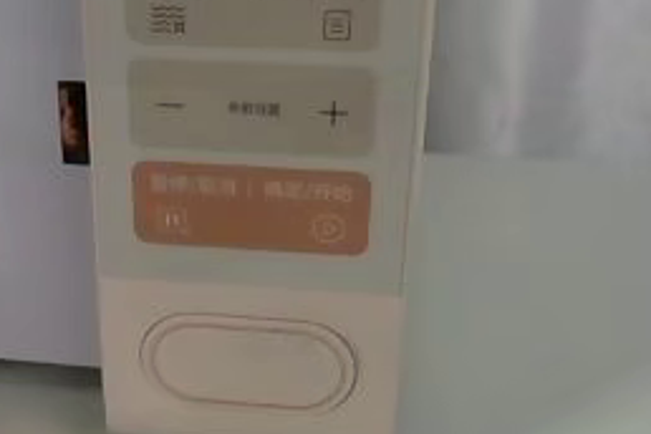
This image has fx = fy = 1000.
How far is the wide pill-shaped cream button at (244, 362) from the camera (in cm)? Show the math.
True size ≈ 5.8 cm
Endpoints: (141, 354), (357, 371)
Apparent size = √((357 - 141)² + (371 - 354)²) = 217 px
Distance from the camera = focal length × true size / apparent size = 1000 × 5.8 / 217 = 26.7 cm
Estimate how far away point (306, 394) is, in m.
0.27
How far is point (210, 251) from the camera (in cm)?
25.2
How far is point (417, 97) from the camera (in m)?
0.23
